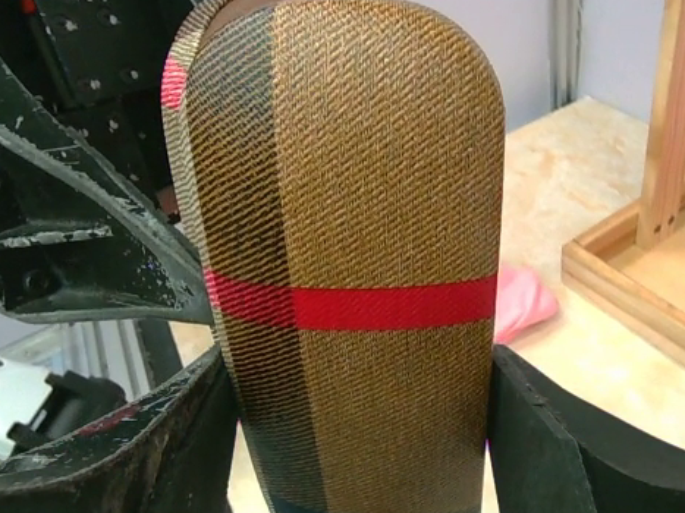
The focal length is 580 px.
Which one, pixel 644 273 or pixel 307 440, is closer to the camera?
pixel 307 440

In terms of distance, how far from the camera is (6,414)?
0.44 m

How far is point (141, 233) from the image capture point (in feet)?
0.48

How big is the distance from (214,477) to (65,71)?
0.13 m

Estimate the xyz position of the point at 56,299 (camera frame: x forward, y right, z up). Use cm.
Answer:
(17.1, -8.2, -1.3)

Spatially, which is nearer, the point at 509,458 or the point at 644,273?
the point at 509,458

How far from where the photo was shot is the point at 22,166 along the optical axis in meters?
0.16

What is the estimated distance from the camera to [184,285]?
0.15 meters

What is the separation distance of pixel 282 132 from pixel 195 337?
25.19 inches

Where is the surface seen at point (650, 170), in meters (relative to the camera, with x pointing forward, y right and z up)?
(0.552, 0.307, 0.086)

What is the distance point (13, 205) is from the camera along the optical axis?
6.54 inches

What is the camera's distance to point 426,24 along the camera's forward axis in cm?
9.2

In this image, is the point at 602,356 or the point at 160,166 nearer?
the point at 160,166

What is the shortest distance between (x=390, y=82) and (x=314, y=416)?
2.77 inches

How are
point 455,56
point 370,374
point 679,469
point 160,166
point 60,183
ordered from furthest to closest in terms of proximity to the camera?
point 160,166
point 60,183
point 370,374
point 455,56
point 679,469

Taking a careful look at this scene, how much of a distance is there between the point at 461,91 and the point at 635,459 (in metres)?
0.06

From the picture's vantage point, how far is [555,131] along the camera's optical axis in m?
0.83

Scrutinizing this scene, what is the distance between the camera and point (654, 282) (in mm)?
577

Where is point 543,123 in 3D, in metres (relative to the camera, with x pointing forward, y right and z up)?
(0.853, 0.304, 0.200)

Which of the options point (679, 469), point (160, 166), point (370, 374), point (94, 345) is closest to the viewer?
point (679, 469)

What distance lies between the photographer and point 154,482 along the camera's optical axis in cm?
8.6

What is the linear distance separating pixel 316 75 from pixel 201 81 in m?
0.02
